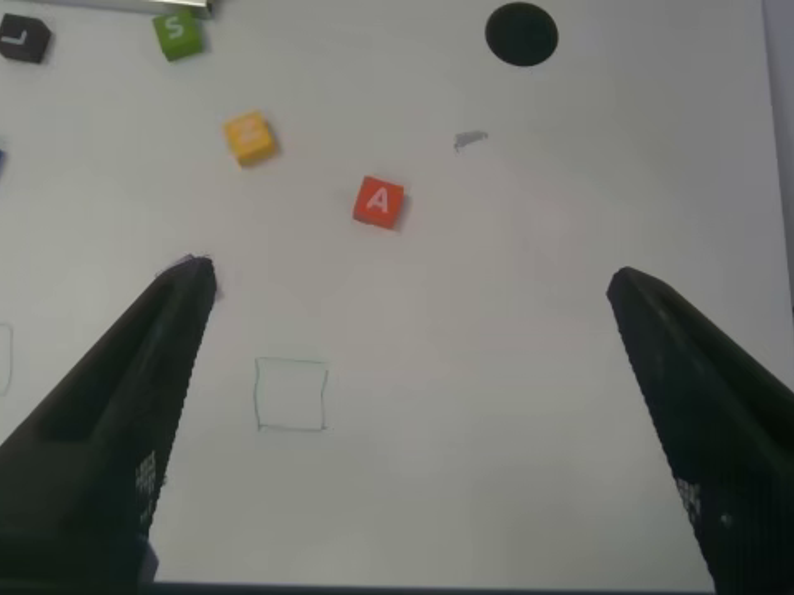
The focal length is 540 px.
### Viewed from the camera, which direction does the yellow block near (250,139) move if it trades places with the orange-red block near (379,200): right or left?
Right.

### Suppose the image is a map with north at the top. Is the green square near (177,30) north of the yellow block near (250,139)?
Yes.

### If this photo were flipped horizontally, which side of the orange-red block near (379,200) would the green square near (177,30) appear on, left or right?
Right.

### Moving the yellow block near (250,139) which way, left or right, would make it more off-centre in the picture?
Left.

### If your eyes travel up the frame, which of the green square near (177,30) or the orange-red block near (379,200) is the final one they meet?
The green square.

